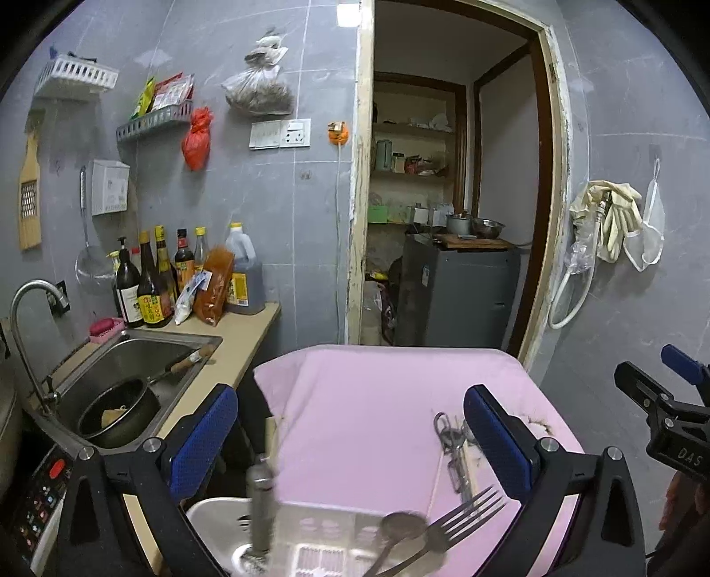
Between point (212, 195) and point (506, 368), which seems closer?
point (506, 368)

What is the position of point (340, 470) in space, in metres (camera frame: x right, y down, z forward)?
(-0.014, 0.215, 0.318)

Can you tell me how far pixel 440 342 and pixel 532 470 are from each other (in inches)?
52.15

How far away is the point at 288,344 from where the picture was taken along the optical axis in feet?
2.882

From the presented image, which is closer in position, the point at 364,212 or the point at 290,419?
the point at 290,419

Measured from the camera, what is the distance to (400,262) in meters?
1.735

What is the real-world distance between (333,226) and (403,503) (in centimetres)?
67.6

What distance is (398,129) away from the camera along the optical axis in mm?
1727

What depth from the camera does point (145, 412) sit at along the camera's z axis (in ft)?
1.232

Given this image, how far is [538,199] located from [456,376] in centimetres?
80.2

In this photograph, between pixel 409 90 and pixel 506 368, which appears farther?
pixel 409 90

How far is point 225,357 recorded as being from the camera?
53.9cm

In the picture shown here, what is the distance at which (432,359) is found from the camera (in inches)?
21.40

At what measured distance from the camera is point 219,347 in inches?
22.33

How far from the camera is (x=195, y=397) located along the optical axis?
409mm

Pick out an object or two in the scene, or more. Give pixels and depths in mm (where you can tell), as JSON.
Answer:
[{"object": "steel handle", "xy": [261, 506], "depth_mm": 146}, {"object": "pink cloth", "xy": [377, 400], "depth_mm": 445}, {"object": "white caddy", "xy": [311, 539]}]

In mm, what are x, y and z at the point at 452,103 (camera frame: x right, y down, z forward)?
(789, -1593, 1558)

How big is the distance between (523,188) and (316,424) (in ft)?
4.719
